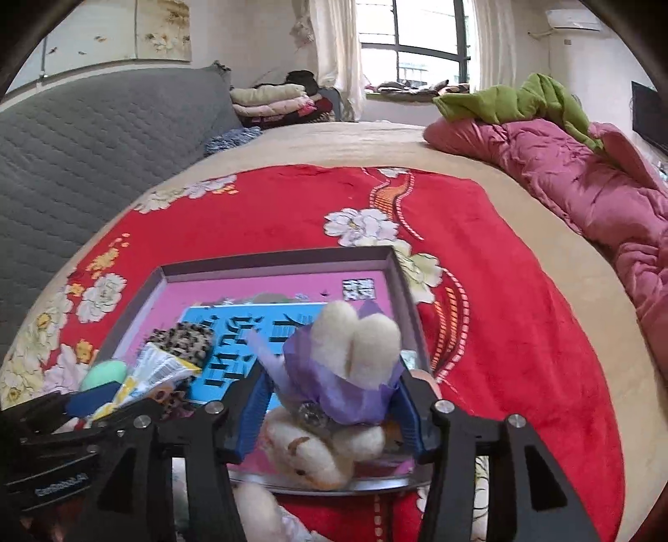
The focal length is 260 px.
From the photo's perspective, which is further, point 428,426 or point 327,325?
point 327,325

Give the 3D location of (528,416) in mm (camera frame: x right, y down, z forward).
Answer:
(160, 102, 144)

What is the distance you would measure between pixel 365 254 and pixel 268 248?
13.6cm

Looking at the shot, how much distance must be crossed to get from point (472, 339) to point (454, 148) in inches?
32.61

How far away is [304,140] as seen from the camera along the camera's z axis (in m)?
0.94

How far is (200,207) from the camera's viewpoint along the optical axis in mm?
448

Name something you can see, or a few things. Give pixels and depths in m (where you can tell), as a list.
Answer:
- grey padded headboard (84, 138)
- cream plush rabbit (355, 346): 0.095 m

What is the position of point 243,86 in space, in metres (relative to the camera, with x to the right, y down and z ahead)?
(-0.753, -1.750, 1.554)

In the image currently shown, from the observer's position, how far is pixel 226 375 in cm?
19.5

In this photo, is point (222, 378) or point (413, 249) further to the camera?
point (413, 249)

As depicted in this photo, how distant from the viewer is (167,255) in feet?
1.12

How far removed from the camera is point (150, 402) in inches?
4.76

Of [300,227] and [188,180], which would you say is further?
[188,180]

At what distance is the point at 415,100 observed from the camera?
2006 millimetres

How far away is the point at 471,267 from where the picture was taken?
0.894ft

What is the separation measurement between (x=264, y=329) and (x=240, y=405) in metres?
0.16

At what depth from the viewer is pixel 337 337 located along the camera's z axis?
0.320 feet

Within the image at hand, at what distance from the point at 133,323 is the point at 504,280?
0.44 m
